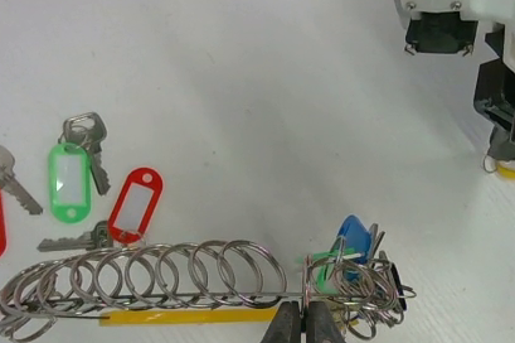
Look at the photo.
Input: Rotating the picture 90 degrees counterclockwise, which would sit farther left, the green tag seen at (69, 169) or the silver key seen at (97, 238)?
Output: the green tag
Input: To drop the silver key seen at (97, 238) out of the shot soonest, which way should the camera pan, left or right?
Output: right
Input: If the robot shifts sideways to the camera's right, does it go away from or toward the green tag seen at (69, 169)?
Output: away from
